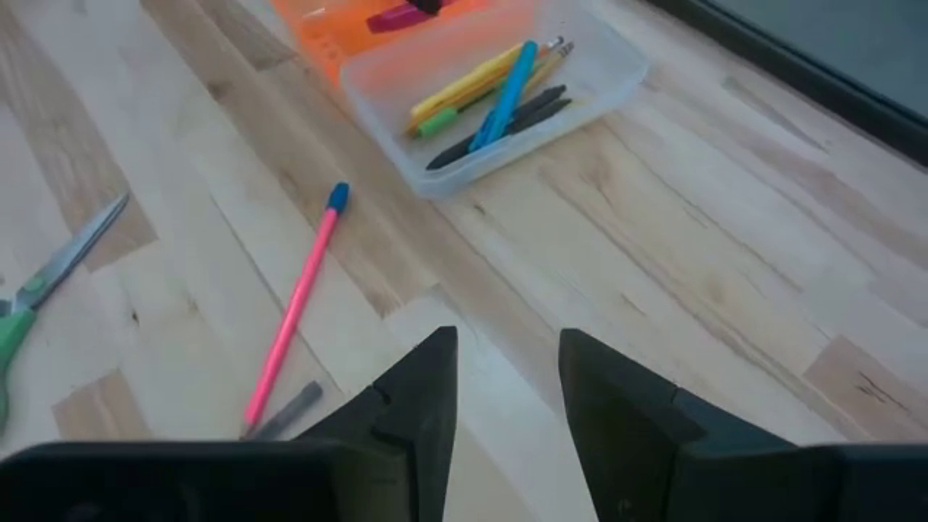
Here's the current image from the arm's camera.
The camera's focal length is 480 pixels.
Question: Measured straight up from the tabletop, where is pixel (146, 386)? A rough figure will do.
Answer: 0 cm

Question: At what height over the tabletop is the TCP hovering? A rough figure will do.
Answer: 17 cm

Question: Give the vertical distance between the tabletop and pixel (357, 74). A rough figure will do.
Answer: 3 cm

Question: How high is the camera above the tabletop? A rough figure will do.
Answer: 27 cm

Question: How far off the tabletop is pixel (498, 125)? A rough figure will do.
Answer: 3 cm

